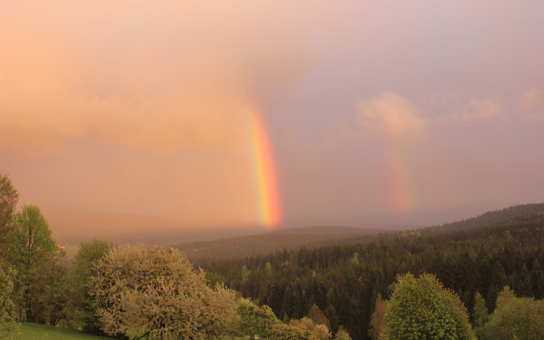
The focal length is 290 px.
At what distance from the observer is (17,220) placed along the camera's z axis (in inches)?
1666

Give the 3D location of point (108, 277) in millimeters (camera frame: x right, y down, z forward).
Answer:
(-19324, 12705, 34562)

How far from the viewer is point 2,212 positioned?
42406 mm

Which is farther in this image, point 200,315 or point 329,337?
point 329,337

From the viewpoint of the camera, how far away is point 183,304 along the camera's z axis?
97.6ft

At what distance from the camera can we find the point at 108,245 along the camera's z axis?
4391 centimetres

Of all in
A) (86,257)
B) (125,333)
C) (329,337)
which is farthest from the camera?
(329,337)

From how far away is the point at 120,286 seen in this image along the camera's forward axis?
109 ft

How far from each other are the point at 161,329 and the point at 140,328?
2.46 meters

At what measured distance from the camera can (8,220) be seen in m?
43.0

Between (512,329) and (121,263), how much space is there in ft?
202

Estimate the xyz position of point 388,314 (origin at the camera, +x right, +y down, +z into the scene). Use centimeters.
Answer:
(2013, 2498, 5084)

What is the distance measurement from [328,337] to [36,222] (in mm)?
53254

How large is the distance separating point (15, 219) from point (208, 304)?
32.5 metres

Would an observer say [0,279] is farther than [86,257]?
No

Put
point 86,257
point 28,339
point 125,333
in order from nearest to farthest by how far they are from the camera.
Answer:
1. point 28,339
2. point 125,333
3. point 86,257

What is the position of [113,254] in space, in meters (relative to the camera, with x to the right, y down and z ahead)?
(-18.92, 10.11, 35.03)

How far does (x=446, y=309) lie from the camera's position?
4584 cm

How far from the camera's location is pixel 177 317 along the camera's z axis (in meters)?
29.7

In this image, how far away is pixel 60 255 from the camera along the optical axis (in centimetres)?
4694

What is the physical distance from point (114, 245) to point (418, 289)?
47873 mm

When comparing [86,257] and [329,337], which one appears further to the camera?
[329,337]

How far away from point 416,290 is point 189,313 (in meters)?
35.5
